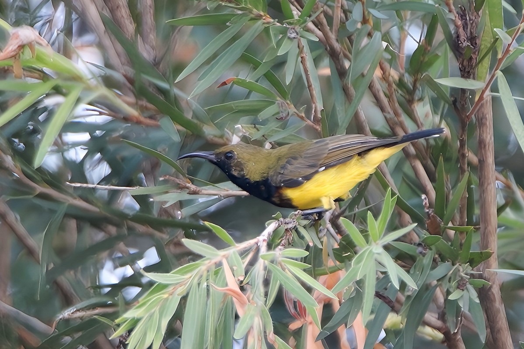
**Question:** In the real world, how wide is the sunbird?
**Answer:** To fit around the sunbird, the fingers should spread 2.8 cm.

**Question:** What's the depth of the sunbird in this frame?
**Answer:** The photo places the sunbird at a depth of 32.2 cm.

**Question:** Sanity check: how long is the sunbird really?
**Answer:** Measured along its longest side, the sunbird is about 11.0 cm.

